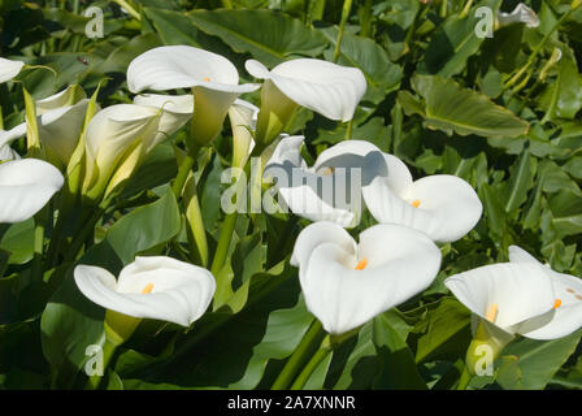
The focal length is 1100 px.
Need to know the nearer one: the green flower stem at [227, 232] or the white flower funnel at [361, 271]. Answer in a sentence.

It's the white flower funnel.

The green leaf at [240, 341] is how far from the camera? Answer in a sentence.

I'd say 97.3 cm.

